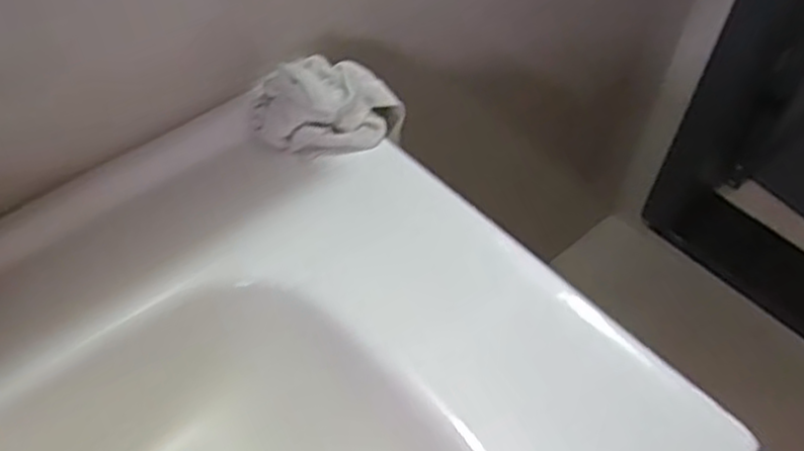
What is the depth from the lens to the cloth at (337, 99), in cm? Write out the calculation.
Edges: (251, 101), (405, 112)
Real size across the line of sight ≈ 13.2 cm
Apparent size = √((405 − 251)² + (112 − 101)²) = 154 px
Focal length ≈ 780 px
Distance = focal length × real size / apparent size = 780 × 13.2 / 154 = 66.9 cm
